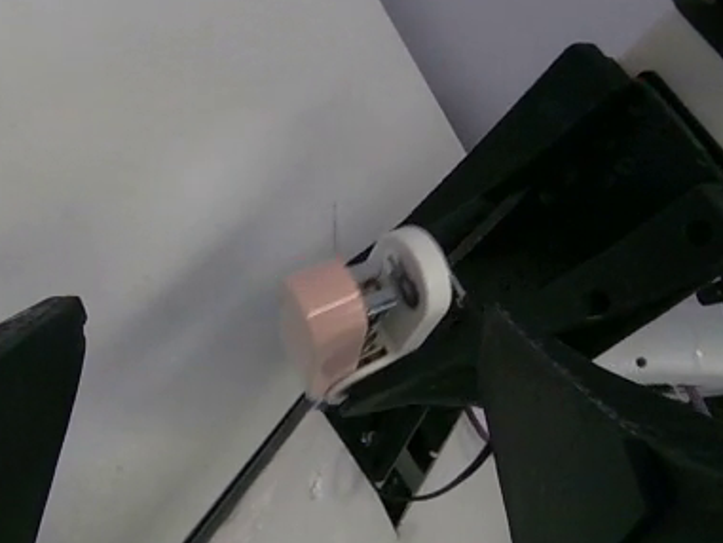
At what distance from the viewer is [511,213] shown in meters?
0.26

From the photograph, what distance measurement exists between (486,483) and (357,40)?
0.42 metres

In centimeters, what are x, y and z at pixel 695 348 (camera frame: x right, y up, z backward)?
(21.7, -5.0, -50.5)

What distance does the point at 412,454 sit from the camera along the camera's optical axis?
0.61 meters

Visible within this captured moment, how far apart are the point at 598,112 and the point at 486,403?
12.1 centimetres

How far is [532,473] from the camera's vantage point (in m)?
0.12

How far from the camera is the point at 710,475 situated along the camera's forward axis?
6.7 centimetres

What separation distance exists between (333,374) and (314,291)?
2.6 cm

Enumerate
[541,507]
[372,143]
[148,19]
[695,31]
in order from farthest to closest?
[372,143]
[148,19]
[695,31]
[541,507]

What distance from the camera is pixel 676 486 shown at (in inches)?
2.82

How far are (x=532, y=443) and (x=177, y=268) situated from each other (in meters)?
0.40

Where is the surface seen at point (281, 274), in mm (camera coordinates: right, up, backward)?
(-60, -2, -550)

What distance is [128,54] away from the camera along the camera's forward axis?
489 millimetres

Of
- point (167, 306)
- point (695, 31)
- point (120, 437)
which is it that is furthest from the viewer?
point (167, 306)

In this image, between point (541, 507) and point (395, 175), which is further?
point (395, 175)

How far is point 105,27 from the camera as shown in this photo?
480 mm

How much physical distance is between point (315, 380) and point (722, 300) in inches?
8.72

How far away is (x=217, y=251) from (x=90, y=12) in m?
0.18

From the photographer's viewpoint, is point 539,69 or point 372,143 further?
point 539,69

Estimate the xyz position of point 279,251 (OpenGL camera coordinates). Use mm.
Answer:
(-62, 15, -554)

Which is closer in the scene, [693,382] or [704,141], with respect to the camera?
[704,141]

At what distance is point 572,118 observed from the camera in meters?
0.23

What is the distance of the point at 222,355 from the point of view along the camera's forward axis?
0.49 meters
